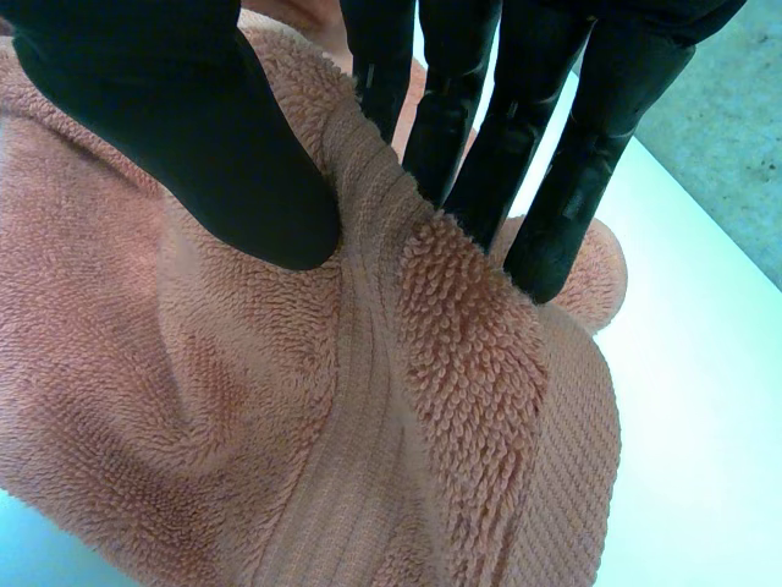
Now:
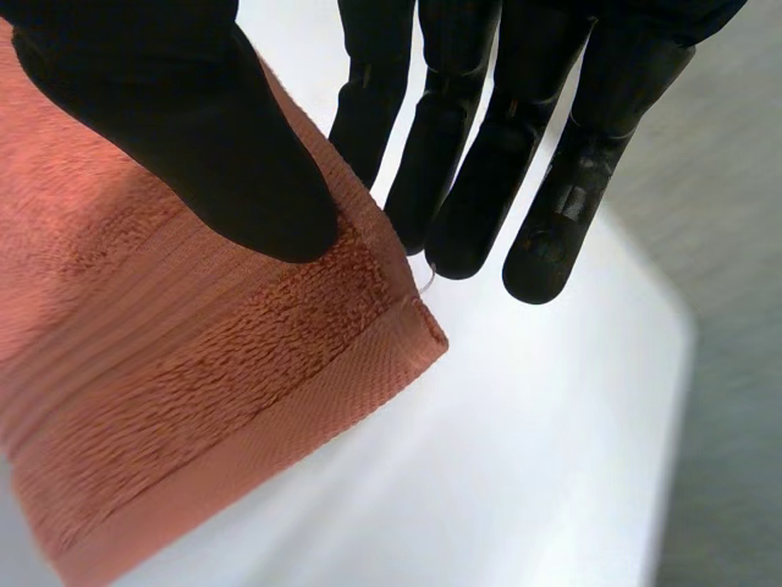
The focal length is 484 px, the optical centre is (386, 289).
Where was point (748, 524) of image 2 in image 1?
out of view
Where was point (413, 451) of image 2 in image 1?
out of view
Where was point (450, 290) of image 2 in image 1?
[752, 495]
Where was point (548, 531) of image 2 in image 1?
out of view
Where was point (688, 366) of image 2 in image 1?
out of view
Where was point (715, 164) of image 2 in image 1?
out of view
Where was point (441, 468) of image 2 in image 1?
out of view
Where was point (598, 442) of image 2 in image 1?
out of view
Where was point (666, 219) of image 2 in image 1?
out of view
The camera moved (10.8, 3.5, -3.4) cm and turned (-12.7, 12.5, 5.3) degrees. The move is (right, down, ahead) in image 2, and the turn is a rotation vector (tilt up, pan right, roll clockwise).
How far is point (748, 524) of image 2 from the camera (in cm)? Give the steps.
Match in image 1: out of view, so can't triangulate
Depth by eye ≈ 74.5 cm
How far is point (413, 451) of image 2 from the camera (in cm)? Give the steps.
Match in image 1: out of view, so can't triangulate
Depth by eye ≈ 28.9 cm
